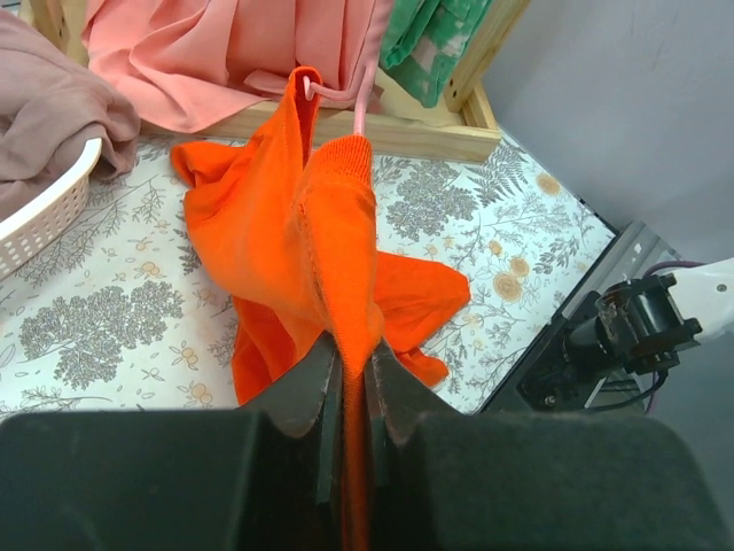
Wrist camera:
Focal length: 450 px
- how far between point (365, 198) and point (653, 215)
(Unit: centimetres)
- About 69.9 centimetres
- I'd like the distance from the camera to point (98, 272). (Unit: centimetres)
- About 41.8 centimetres
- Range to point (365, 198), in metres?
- About 0.137 metres
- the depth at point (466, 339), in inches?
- About 19.9 inches
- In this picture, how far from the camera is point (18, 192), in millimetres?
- About 406 millimetres
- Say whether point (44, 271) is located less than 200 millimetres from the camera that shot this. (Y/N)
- N
